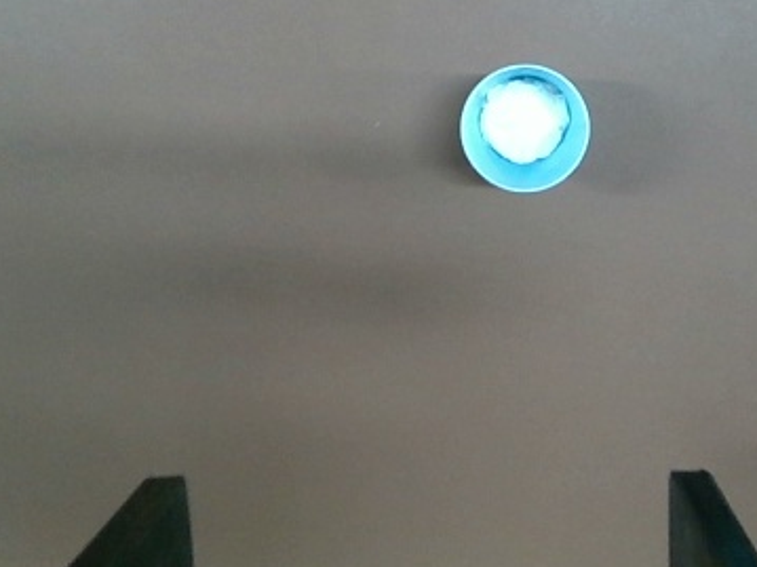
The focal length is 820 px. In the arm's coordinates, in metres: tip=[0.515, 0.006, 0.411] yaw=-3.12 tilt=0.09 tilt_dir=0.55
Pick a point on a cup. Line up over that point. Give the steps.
Cup: at (534, 173)
Going straight down, the gripper lands at: (509, 186)
Error right in the image ≈ 0.016 m
Error up in the image ≈ 0.007 m
Image right, in the arm's axes = (cos(yaw), sin(yaw)) = (cos(-3.12), sin(-3.12)) = (-1.000, -0.022)
Image up, in the arm's axes = (-sin(yaw), cos(yaw)) = (0.022, -1.000)
Move = error right * image right + error up * image up = 0.016 * (-1.000, -0.022) + 0.007 * (0.022, -1.000) = (-0.016, -0.007) m
Goal = tip + move = (0.515, 0.006) + (-0.016, -0.007) = (0.499, -0.001) m
Distance to move = sqrt((-0.016)^2 + (-0.007)^2) = 0.017 m
Lined up to begin with (within 0.02 m)? 0.017 < 0.02, so yes
